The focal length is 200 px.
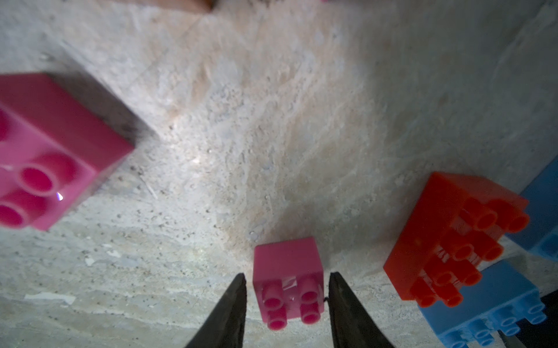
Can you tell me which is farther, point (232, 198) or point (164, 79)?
point (232, 198)

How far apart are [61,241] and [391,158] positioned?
0.149 metres

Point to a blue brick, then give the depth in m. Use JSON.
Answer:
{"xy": [497, 301], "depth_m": 0.121}

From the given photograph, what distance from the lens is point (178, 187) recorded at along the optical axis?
8.1cm

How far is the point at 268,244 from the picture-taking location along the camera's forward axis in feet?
0.323

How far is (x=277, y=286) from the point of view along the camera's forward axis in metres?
0.083

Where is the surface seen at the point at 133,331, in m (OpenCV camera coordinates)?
(-0.093, 0.092, 0.120)

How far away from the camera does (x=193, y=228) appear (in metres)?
0.091

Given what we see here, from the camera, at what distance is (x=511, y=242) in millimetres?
124

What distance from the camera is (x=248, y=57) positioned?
63 mm

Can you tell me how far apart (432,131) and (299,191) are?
0.199ft

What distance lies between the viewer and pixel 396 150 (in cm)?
8.4

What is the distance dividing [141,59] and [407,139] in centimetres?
10.1

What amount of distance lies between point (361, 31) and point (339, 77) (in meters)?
0.014

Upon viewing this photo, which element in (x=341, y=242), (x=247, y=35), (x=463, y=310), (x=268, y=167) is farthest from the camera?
(x=463, y=310)

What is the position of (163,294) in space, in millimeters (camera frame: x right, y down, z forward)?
(-67, 64, 108)

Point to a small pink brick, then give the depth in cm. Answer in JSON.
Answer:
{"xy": [286, 260], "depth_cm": 8.9}

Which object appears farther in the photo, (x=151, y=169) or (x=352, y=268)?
(x=352, y=268)

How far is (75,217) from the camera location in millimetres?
82

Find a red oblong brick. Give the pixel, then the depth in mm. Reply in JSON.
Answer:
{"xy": [447, 228], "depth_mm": 84}
